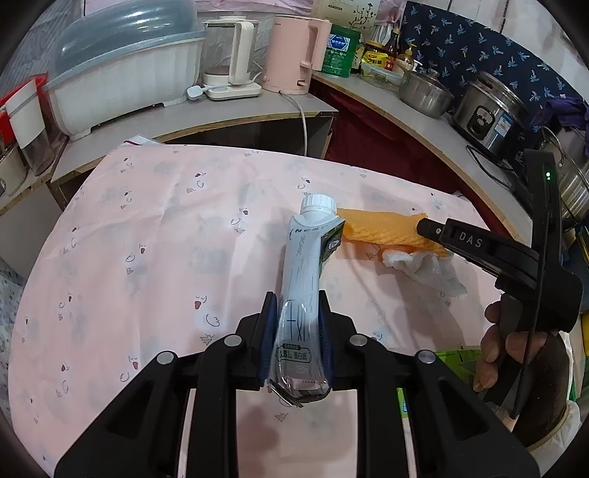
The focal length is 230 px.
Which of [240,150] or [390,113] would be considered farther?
[390,113]

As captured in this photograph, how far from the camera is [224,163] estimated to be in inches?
10.59

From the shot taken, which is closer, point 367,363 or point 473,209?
point 367,363

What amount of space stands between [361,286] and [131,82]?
1.829 ft

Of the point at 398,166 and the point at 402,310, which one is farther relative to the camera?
the point at 398,166

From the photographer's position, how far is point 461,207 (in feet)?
1.015

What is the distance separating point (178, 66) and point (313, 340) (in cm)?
54.7

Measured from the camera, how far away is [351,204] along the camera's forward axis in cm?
25.7

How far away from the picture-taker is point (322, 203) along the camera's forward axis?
0.161 m

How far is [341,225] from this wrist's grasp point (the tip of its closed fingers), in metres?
0.057

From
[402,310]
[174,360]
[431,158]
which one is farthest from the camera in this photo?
[431,158]

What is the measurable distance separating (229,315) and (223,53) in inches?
23.16

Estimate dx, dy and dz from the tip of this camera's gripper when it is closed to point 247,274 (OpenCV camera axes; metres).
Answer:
(-0.039, -0.004, 0.054)

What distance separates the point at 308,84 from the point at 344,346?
682 millimetres

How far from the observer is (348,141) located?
2.161 ft

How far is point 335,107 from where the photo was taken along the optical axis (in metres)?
0.613

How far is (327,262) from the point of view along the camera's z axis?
20.5cm

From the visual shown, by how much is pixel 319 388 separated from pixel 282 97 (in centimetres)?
62.3

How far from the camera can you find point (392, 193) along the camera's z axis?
11.26 inches

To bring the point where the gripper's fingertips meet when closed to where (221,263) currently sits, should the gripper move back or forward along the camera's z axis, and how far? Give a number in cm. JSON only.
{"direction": "forward", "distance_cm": 5.6}

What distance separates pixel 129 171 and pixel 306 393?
0.322 m

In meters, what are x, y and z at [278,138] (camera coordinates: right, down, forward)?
(-0.042, -0.256, 0.536)

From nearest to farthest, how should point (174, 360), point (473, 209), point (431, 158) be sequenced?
1. point (174, 360)
2. point (473, 209)
3. point (431, 158)

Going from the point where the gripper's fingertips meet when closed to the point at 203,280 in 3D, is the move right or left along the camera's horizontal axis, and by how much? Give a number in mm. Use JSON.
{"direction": "left", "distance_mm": 75}

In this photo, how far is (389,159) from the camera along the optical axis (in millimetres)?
564

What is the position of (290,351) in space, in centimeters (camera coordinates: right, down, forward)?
(-0.2, 4.7, 8.6)

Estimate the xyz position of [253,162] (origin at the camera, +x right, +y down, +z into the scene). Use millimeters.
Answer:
(-54, -98, 277)
